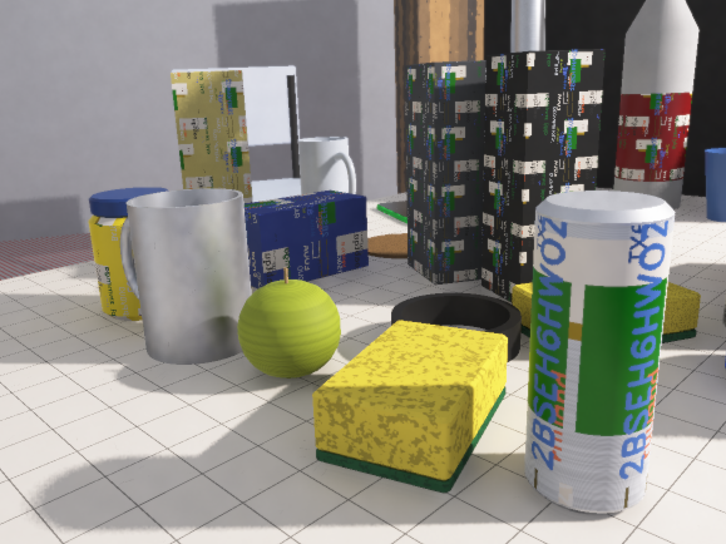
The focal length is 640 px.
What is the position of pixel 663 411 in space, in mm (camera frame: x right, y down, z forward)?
(169, 78, 365)

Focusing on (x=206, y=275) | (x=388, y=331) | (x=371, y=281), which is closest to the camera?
(x=388, y=331)

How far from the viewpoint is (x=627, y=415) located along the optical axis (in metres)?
0.264

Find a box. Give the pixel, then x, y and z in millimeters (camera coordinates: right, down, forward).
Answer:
(445,168), at (73, -92, 572)

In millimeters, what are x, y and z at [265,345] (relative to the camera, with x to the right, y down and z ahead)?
(-60, 44, 390)

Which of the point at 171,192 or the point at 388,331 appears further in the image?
the point at 171,192

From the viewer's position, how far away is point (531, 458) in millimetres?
293

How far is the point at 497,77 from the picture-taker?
0.523 m

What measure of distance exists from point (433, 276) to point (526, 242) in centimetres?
10.8

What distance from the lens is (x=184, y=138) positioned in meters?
0.651

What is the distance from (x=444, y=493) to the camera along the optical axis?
0.980 feet

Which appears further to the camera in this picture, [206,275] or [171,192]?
[171,192]

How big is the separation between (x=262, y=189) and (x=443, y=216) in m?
1.587

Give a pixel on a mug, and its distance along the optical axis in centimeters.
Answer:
(188, 271), 42.7 centimeters

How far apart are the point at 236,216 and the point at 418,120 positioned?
229 mm

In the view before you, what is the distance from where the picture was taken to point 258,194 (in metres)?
2.008

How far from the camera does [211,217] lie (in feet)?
1.392

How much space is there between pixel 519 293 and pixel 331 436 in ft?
0.708

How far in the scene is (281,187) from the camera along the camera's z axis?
214.0 cm
